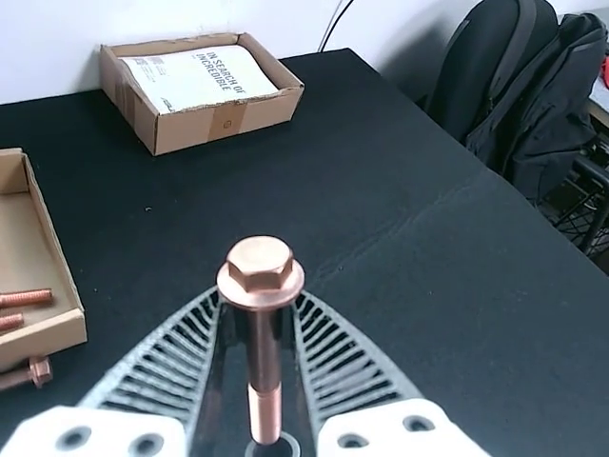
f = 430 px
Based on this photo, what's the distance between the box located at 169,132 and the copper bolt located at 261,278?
30.7 cm
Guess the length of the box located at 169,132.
18.7 cm
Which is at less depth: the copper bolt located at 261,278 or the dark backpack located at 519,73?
the copper bolt
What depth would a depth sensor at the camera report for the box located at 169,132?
38.2 cm
